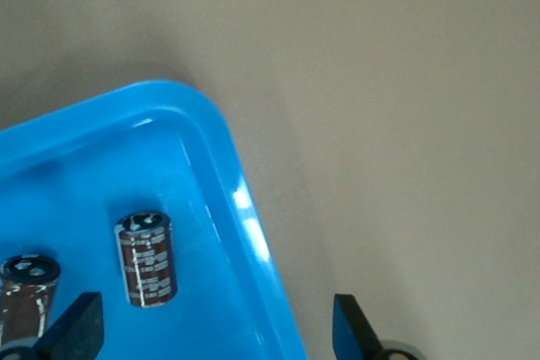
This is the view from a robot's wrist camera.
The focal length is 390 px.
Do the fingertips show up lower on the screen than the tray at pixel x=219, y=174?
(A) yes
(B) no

A

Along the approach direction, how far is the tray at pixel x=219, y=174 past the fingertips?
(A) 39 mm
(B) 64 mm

A

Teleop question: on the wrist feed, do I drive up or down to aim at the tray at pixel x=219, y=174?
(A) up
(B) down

A

